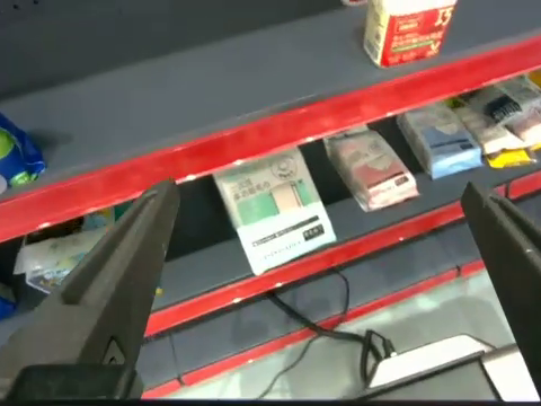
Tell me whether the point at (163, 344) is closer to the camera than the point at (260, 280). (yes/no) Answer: No.
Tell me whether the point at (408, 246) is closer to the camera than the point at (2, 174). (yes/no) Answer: No.
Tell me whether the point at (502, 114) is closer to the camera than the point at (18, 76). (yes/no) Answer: No.
